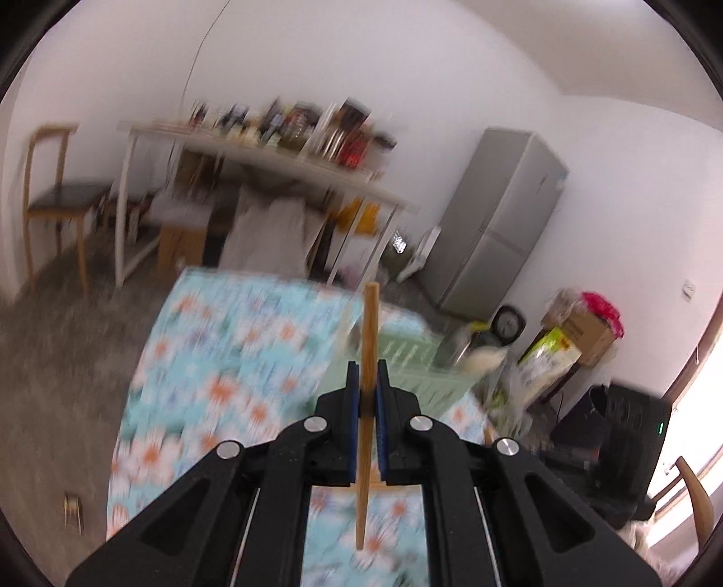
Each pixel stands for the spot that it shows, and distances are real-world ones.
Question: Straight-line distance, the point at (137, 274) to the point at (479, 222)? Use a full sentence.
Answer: The actual distance between the point at (137, 274) and the point at (479, 222) is close to 2.21 m.

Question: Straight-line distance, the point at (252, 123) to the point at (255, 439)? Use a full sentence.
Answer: The actual distance between the point at (252, 123) and the point at (255, 439) is close to 1.43 m.

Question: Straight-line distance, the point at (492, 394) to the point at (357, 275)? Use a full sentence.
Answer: The actual distance between the point at (492, 394) and the point at (357, 275) is close to 1.08 m.

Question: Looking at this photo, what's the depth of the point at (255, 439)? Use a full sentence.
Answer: The point at (255, 439) has a depth from the camera of 0.26 m.

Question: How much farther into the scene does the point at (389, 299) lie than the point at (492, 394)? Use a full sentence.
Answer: Along the optical axis, the point at (389, 299) is offset behind the point at (492, 394) by 0.70 m.

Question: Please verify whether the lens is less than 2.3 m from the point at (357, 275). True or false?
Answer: True

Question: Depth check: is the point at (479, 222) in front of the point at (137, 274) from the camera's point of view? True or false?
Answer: False

